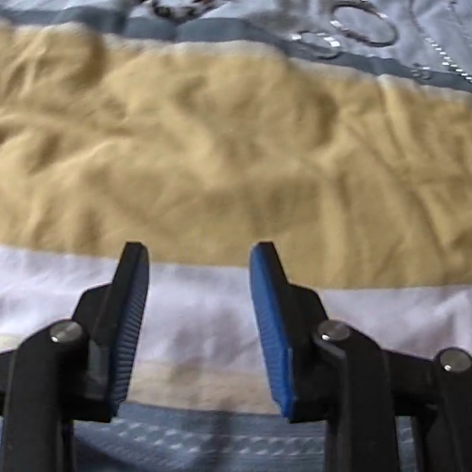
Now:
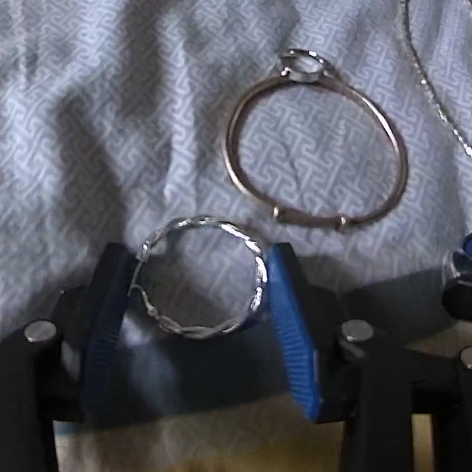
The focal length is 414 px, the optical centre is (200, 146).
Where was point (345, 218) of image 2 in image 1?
[369, 40]
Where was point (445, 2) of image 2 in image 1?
[435, 1]
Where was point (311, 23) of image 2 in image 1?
out of view
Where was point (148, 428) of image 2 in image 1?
[299, 59]
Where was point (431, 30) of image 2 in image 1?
[423, 8]
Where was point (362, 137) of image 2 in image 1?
[380, 25]
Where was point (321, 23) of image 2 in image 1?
out of view
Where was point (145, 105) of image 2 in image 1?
out of view
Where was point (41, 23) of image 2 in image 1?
out of view
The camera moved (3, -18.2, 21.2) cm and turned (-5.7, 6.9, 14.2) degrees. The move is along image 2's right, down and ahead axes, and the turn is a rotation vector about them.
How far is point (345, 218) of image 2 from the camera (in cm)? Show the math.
In image 1: (369, 40)
Lens distortion: too large to triangulate
Depth by eye ≈ 13.0 cm
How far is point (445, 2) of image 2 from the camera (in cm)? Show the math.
In image 1: (435, 1)
Lens distortion: too large to triangulate
Depth by eye ≈ 19.2 cm
